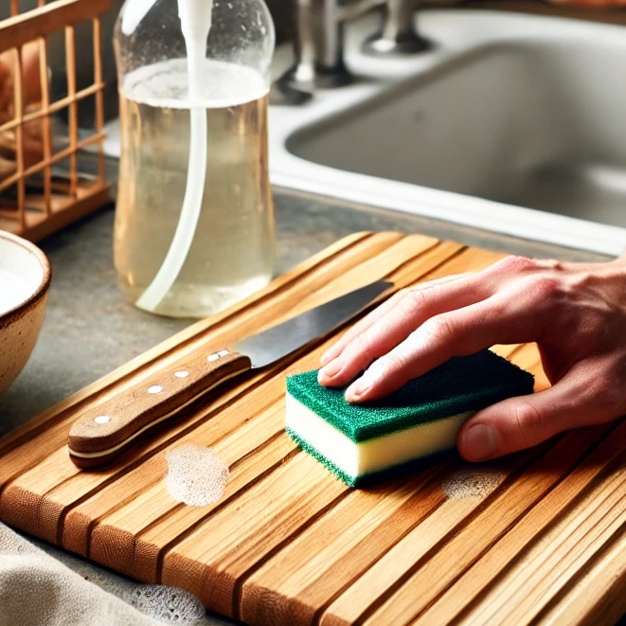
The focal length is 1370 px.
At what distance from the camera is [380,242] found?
1.09 m

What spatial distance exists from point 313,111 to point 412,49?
9.7 inches

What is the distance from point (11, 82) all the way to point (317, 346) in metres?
0.40

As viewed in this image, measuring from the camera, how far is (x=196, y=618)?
2.34 ft

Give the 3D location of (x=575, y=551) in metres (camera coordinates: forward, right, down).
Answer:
(0.72, 0.14, 0.12)

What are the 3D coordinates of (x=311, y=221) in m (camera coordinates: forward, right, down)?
(1.20, 0.00, -0.08)

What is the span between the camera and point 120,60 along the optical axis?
102 cm

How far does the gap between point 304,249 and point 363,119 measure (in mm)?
423

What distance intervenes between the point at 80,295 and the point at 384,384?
1.17 feet

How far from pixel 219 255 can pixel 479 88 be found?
2.66 feet

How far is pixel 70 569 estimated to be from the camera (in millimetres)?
716

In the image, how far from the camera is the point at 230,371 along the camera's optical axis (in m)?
0.88

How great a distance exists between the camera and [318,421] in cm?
79

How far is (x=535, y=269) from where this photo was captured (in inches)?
34.3

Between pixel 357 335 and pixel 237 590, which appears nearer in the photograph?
pixel 237 590

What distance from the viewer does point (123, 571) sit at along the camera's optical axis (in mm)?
743

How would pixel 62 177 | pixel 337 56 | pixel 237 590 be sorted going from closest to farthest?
pixel 237 590 < pixel 62 177 < pixel 337 56

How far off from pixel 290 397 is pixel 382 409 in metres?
0.07

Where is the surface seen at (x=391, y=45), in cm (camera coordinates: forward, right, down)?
(167, 10, -33)

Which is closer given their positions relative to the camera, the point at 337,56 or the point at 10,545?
the point at 10,545

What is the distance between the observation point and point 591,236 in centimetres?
117

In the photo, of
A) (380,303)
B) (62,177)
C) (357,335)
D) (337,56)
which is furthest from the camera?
(337,56)

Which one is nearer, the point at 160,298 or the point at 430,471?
the point at 430,471
